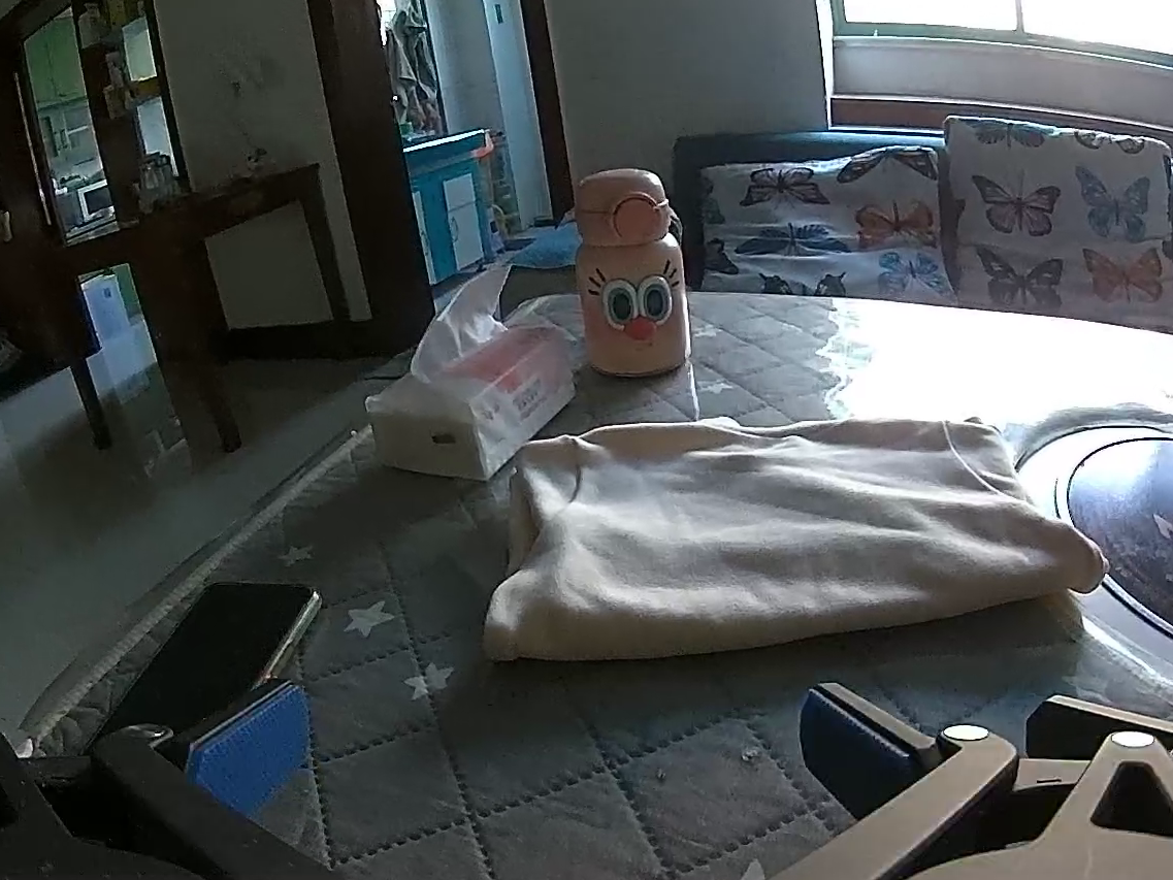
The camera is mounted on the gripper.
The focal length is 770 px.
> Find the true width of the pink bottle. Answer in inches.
3.1 in
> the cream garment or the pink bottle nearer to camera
The cream garment
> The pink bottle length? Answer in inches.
6.1 in
